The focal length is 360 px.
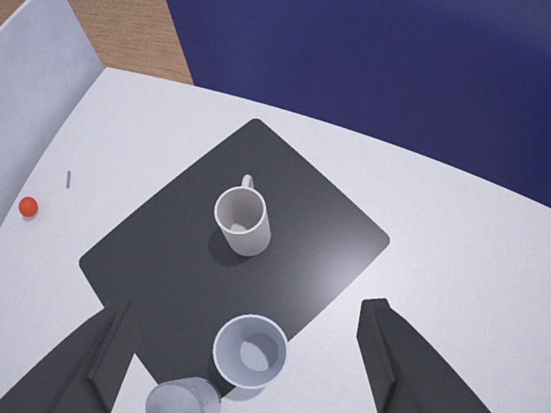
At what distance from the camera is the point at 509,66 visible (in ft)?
2.04

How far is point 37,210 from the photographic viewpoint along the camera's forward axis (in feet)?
1.95

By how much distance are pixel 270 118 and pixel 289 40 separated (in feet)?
1.07

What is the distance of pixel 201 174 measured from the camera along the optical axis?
0.60 meters

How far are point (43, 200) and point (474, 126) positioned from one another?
40.24 inches

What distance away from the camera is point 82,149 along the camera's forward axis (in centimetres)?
64.4

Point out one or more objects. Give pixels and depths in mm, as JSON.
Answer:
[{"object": "mug", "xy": [243, 217], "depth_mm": 564}, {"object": "can", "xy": [184, 397], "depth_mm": 364}, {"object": "ball", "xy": [27, 206], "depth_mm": 561}, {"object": "cup", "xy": [250, 351], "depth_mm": 481}]

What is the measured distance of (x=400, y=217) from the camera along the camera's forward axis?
1.824 ft

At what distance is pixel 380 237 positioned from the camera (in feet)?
1.79

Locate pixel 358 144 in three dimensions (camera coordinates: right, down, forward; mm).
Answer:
(146, -110, 614)

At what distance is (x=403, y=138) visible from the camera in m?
1.00

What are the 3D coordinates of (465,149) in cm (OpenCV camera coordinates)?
(54.2, -16.3, 91.9)

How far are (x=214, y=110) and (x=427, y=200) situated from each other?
0.42 m

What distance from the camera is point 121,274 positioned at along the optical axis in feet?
1.77

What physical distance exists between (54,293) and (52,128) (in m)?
0.38
